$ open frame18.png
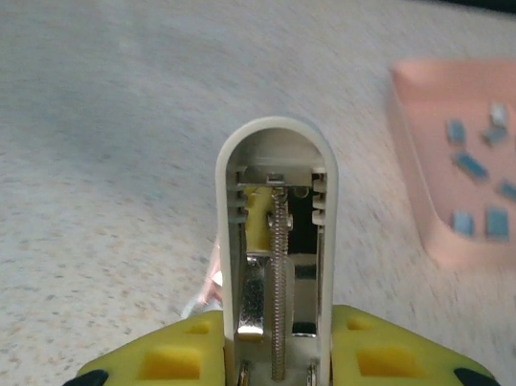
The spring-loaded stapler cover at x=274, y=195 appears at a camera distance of 0.080 m.
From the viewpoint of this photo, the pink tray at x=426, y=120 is 0.323 m away.
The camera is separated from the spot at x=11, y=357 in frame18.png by 0.217 m.
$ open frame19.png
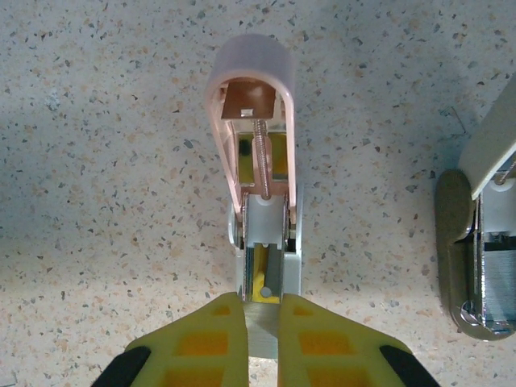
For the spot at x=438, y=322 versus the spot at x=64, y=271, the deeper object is the spot at x=64, y=271.
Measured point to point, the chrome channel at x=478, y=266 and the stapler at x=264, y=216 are 0.078 m apart.
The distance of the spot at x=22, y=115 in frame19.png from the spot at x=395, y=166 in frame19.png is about 0.178 m.
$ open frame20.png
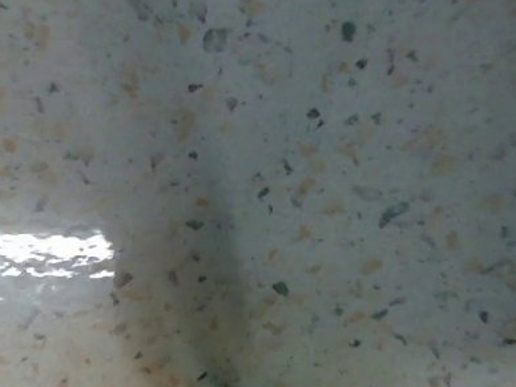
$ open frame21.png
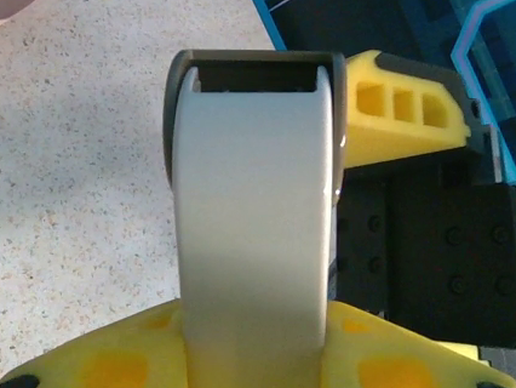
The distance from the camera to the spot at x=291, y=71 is 0.072 m.
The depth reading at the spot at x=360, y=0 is 0.642 m.
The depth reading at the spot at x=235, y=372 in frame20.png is 0.091 m.
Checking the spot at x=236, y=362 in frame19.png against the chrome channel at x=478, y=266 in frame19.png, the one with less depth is the spot at x=236, y=362 in frame19.png.
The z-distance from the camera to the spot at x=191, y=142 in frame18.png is 0.324 m.
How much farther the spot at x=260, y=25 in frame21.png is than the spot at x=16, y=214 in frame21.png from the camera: 0.358 m.
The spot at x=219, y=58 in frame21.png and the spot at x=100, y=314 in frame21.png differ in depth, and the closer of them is the spot at x=219, y=58 in frame21.png.
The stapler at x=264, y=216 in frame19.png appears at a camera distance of 0.116 m.
